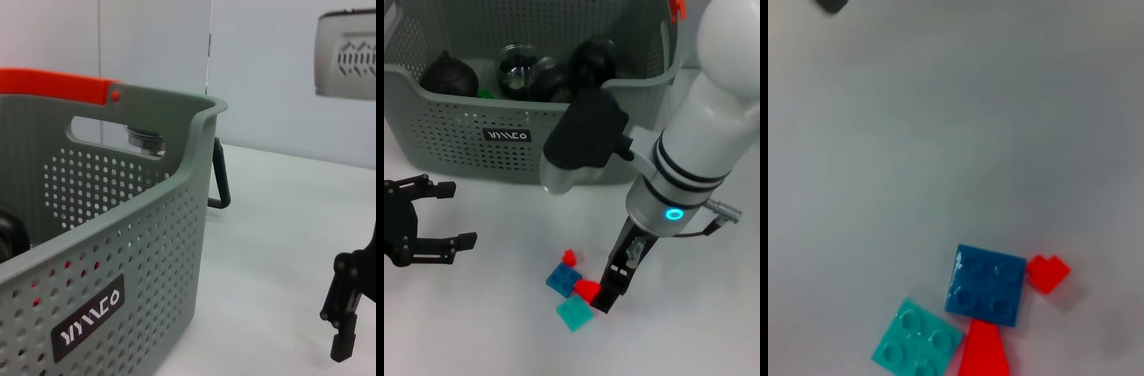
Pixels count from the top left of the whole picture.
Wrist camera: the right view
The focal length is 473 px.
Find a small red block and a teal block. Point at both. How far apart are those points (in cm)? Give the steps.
Small red block: at (1047, 271), depth ≈ 21.0 cm
Teal block: at (917, 342), depth ≈ 20.9 cm
Gap in the image plane ≈ 6.5 cm
Depth gap = 21.0 - 20.9 = 0.1 cm
Straight-line distance = sqrt(gap in the image plane^2 + depth gap^2) = sqrt(6.5^2 + 0.1^2) = 6.5 cm
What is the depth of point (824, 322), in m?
0.22
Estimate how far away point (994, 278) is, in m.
0.21
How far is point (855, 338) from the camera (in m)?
0.22
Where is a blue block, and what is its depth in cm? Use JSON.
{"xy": [987, 286], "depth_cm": 20.9}
